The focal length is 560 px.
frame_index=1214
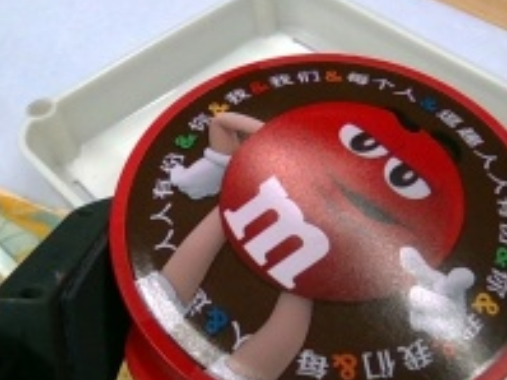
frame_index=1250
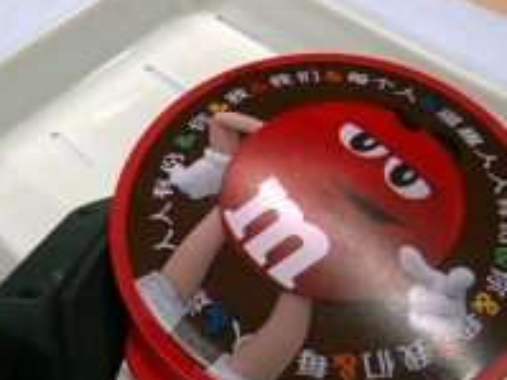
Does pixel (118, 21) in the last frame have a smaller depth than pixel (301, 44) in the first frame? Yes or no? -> yes
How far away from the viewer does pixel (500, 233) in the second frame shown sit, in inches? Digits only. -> 3.2
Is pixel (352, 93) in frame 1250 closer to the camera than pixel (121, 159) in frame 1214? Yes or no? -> yes
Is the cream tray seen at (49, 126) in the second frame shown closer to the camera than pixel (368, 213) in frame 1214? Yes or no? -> no
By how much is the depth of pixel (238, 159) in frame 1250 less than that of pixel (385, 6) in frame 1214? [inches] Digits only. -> 12.3
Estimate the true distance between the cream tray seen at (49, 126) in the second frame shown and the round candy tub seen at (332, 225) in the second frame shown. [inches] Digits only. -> 9.6
